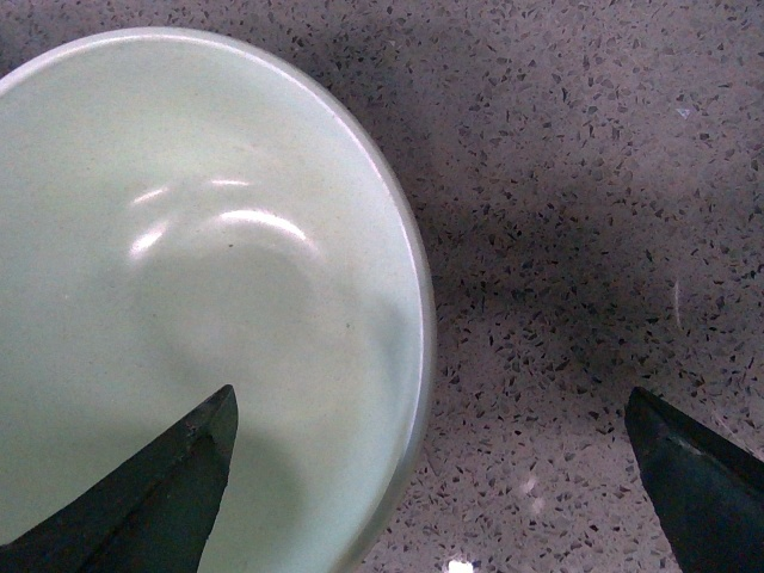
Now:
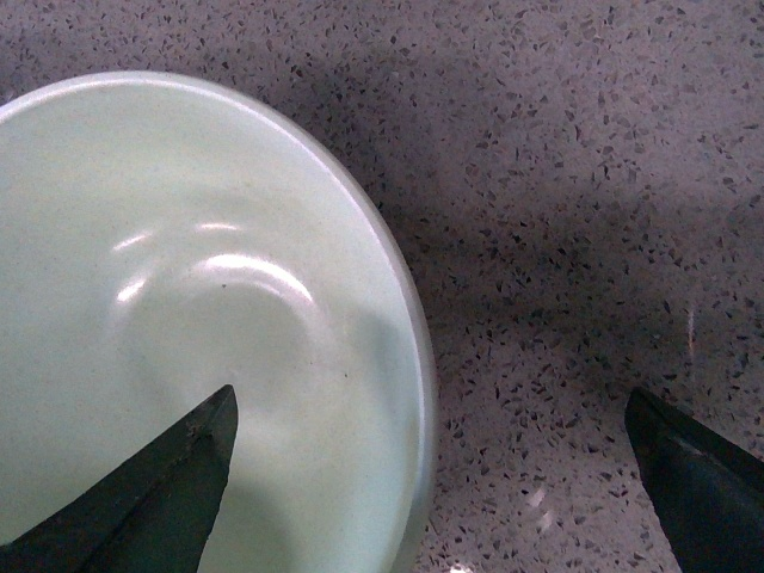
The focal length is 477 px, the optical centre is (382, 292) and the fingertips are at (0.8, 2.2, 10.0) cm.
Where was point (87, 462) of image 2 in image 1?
[103, 413]
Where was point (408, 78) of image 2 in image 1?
[404, 46]
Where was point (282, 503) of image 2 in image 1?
[289, 446]
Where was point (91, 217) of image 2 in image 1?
[103, 178]
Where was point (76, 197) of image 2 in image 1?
[91, 157]
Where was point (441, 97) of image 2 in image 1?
[435, 63]
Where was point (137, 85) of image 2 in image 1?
[155, 40]
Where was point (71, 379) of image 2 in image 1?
[85, 335]
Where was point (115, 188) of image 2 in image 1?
[128, 148]
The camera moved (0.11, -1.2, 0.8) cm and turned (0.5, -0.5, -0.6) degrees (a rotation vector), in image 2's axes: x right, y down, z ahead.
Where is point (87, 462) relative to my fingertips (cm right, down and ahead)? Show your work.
In image 1: (103, 413)
Lens distortion: small
Corrected for the turn = (103, 413) rotated by (-0.5, 0.5, 0.6) degrees = (107, 414)
Disparity in y = 414 - 462 = -48 px
Pixels from centre = 414 - 292 = 122 px
Depth = (focal length * move down - pixels from centre * move ahead) / disparity = (477 * (-1.2) - 122 * 0.8) / (-48) = (-572.4 - 97.6) / (-48) = -670 / (-48) = 14.0 cm
Right of the camera ~ -8.8 cm
Down from the camera ~ 5.1 cm
From the fingertips = (right, down, depth) - fingertips = (-8.8, 5.1, 14.0) - (0.8, 2.2, 10.0) = (-9.6, 2.9, 4.0) cm
Would closing now pinch that exact spot? no
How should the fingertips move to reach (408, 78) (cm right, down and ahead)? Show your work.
In image 1: (404, 46)
Lens distortion: small
Corrected for the turn = (404, 46) rotated by (-0.5, 0.5, 0.6) degrees = (411, 51)
Disparity in y = 51 - 78 = -27 px
Pixels from centre = 51 - 292 = -241 px
Depth = (focal length * move down - pixels from centre * move ahead) / disparity = (477 * (-1.2) - (-241) * 0.8) / (-27) = (-572.4 - (-192.8)) / (-27) = -379.6 / (-27) = 14.1 cm
Right of the camera = (x - centre x) * depth / focal length = (408 - 382) * 14.1 / 477 = 0.8 cm
Down from the camera = (y - centre y) * depth / focal length = (78 - 292) * 14.1 / 477 = -6.3 cm
From the fingertips = (right, down, depth) - fingertips = (0.8, -6.3, 14.1) - (0.8, 2.2, 10.0) = (0.0, -8.5, 4.1) cm
Would closing now pinch that exact spot? no
